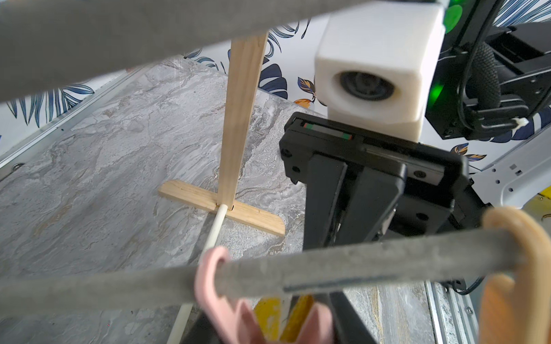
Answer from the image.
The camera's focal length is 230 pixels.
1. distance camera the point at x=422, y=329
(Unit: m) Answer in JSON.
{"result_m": 0.390}
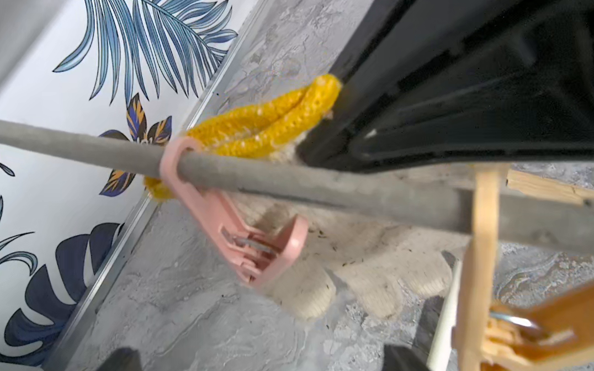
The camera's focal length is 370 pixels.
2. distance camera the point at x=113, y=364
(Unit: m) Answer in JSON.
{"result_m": 0.083}
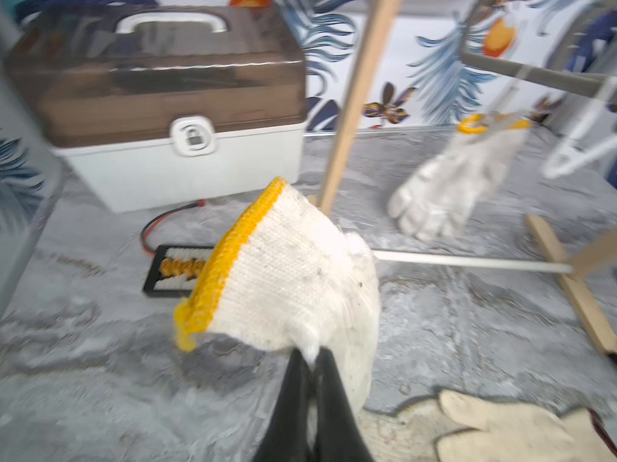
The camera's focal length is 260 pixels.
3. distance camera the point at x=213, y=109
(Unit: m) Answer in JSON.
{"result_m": 0.322}
